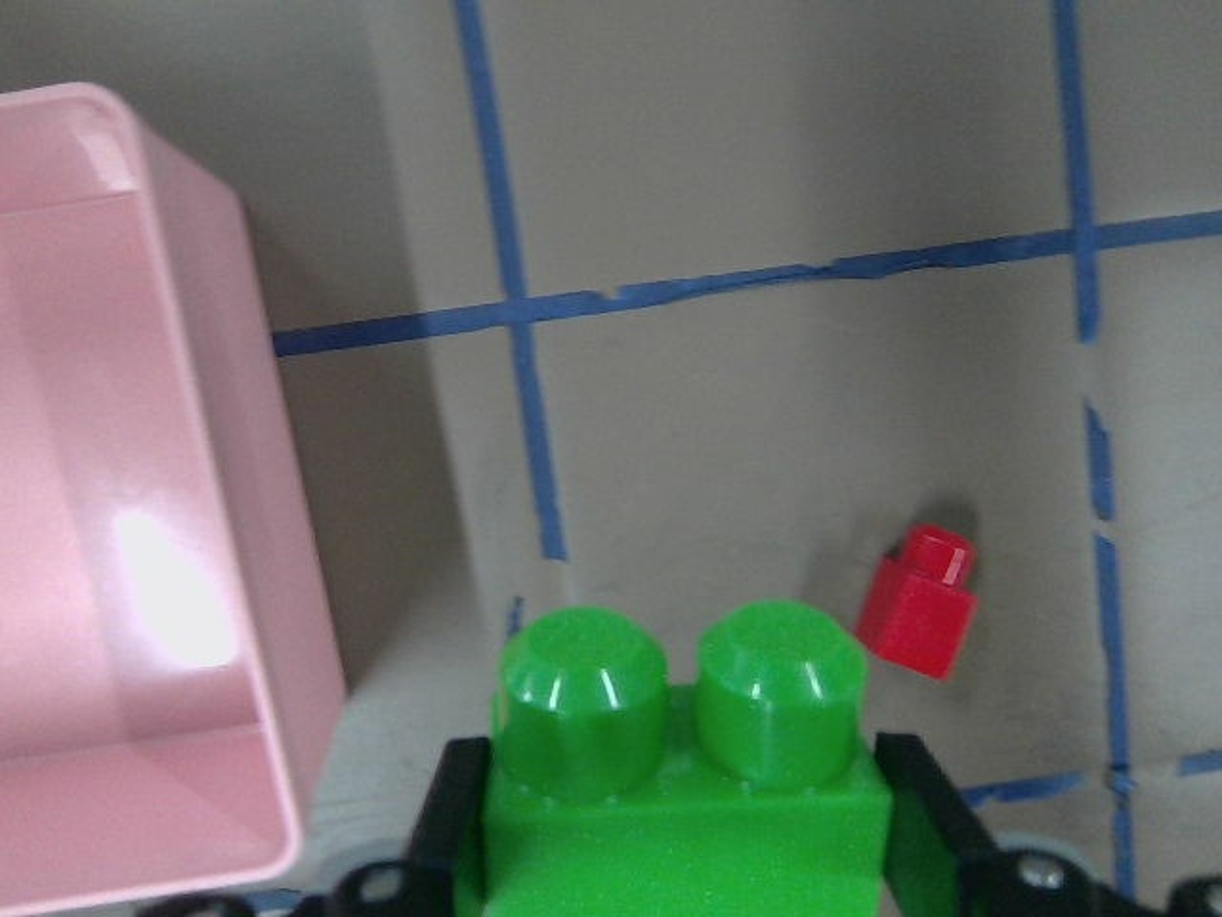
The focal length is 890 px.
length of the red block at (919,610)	5.9 centimetres
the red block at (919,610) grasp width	4.0 centimetres
